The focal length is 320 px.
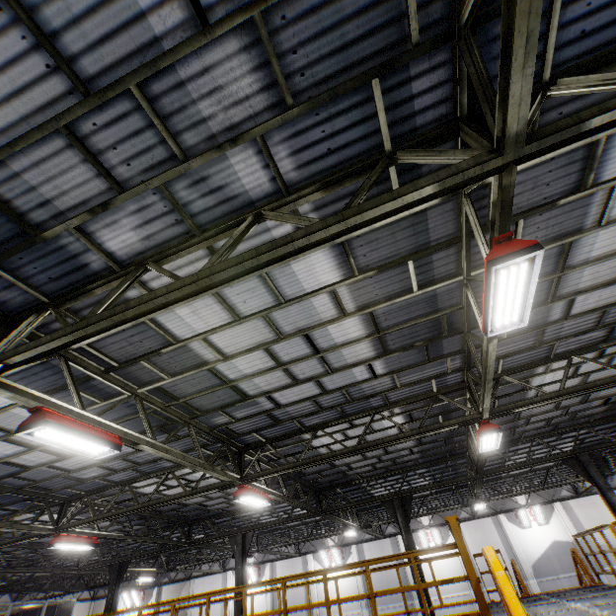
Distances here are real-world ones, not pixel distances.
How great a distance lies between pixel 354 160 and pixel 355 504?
15.9 meters

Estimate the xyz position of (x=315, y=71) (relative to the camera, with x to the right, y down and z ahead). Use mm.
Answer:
(83, -2559, 3412)

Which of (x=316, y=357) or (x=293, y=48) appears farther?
(x=316, y=357)

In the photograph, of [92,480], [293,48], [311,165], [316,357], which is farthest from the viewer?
[92,480]

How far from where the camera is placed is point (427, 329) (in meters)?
7.19

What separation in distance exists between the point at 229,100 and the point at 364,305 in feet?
13.5

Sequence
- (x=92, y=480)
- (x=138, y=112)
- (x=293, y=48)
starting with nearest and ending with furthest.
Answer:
1. (x=293, y=48)
2. (x=138, y=112)
3. (x=92, y=480)

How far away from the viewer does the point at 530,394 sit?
1078 centimetres

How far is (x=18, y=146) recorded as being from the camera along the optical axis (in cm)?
351

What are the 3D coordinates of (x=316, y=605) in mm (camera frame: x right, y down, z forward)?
(186, 6380, 6787)

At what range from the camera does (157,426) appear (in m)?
8.96

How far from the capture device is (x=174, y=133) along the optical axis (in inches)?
145

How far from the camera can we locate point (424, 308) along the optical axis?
663cm

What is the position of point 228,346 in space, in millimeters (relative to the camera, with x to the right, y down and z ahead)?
(-1679, 808, 6704)

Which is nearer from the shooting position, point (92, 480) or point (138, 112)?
point (138, 112)

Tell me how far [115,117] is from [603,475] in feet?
61.8

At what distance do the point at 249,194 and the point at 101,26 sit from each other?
2.09m

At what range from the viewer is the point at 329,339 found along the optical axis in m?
6.98

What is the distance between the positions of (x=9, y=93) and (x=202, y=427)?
27.0 ft

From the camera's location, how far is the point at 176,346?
21.0 feet

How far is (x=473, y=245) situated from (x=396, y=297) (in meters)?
1.62

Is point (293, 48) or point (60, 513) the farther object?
point (60, 513)

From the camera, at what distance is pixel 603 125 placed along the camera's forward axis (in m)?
3.05
